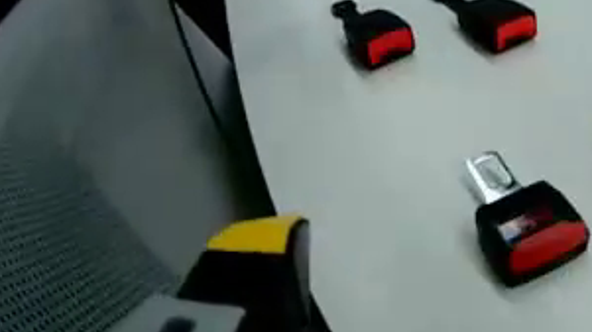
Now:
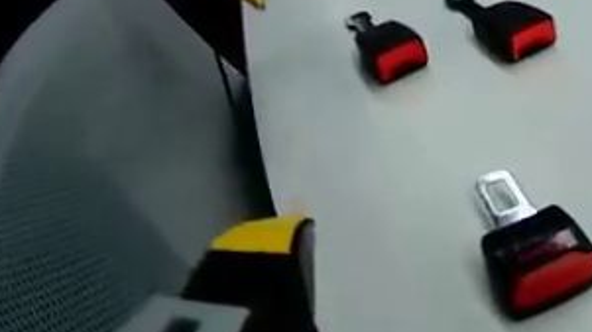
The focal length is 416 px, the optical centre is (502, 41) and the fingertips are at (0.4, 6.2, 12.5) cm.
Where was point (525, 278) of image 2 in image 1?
[517, 247]
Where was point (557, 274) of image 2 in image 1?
[548, 243]
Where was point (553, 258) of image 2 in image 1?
[544, 228]
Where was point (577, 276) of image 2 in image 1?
[566, 244]
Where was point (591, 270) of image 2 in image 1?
[578, 239]
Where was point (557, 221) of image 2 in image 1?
[546, 194]
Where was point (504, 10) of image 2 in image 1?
[487, 4]
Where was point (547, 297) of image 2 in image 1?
[539, 264]
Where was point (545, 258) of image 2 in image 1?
[536, 228]
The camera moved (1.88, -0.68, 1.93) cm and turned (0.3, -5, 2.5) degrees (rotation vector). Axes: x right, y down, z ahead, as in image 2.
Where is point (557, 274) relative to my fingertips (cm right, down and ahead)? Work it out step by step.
In image 1: (548, 243)
Lens distortion: large, but it mostly cancels out here
With the camera's turn undone = (548, 243) rotated by (-0.3, 5, -2.5) degrees = (594, 246)
Parallax in x = 594 − 557 = 37 px
Pixels from centre = 594 − 502 = 92 px
Depth = (focal length × move right − pixels from centre × move ahead) ÷ parallax = (416 × 1.88 − 92 × 1.93) ÷ 37 = (782.08 − 177.56) ÷ 37 = 604.52 ÷ 37 = 16.3 cm
Right of the camera ≈ 2.4 cm
Down from the camera ≈ 10.4 cm
Offset = (right, down, depth) − fingertips = (2.4, 10.4, 16.3) − (0.4, 6.2, 12.5) = (2.0, 4.2, 3.8) cm
Is that point where the fingertips would close? no
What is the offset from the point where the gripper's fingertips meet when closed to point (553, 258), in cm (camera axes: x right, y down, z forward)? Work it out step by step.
In image 1: (544, 228)
Lens distortion: large, but it mostly cancels out here
With the camera's turn undone = (544, 228) rotated by (-0.3, 5, -2.5) degrees = (590, 230)
Parallax in x = 590 − 553 = 37 px
Pixels from centre = 590 − 502 = 88 px
Depth = (focal length × move right − pixels from centre × move ahead) ÷ parallax = (416 × 1.88 − 88 × 1.93) ÷ 37 = (782.08 − 169.84) ÷ 37 = 612.24 ÷ 37 = 16.5 cm
Right of the camera ≈ 2.3 cm
Down from the camera ≈ 9.6 cm
Offset = (right, down, depth) − fingertips = (2.3, 9.6, 16.5) − (0.4, 6.2, 12.5) = (1.9, 3.4, 4.0) cm
Is that point where the fingertips would close? no
